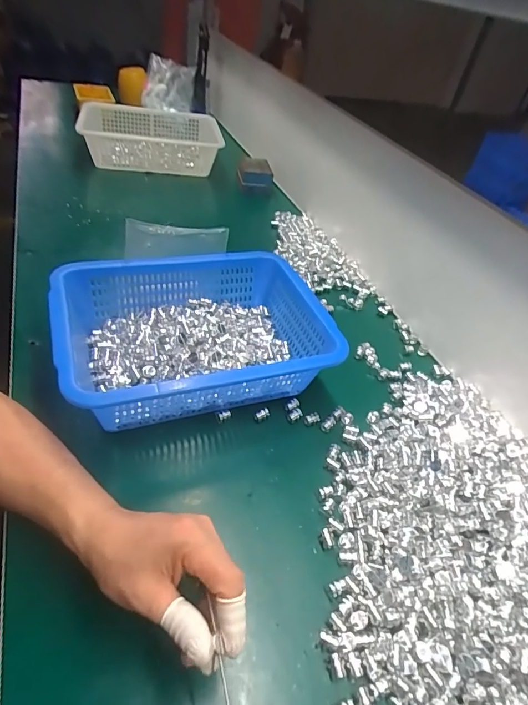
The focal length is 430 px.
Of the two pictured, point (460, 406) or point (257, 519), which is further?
point (460, 406)

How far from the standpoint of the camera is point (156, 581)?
28.8 centimetres

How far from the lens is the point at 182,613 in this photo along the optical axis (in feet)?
0.924

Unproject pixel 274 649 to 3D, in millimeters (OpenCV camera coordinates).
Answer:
(9, 237, 340)

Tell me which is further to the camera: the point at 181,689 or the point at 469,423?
the point at 469,423

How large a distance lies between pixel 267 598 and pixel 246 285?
1.281ft

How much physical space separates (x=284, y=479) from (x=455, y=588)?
180 millimetres

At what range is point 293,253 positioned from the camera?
30.76 inches

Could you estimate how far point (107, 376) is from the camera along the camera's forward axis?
47.5 centimetres

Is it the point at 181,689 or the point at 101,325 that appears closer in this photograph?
the point at 181,689

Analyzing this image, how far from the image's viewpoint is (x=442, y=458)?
0.464 metres

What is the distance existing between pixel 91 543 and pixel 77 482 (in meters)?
0.055

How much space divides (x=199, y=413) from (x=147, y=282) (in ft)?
0.628

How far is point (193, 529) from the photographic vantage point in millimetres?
297

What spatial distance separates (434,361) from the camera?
0.636 meters

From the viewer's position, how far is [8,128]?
2260mm

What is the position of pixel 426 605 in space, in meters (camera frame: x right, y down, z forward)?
(0.135, 0.210, 0.354)

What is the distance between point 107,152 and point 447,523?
96.4 cm

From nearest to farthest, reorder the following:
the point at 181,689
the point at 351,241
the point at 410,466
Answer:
the point at 181,689 → the point at 410,466 → the point at 351,241

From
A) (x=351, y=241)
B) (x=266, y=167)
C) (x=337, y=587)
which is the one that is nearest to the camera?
(x=337, y=587)

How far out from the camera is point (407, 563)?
14.95 inches

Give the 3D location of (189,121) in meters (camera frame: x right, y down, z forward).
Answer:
(-0.184, -0.569, 1.052)

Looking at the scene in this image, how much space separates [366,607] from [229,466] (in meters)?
0.187
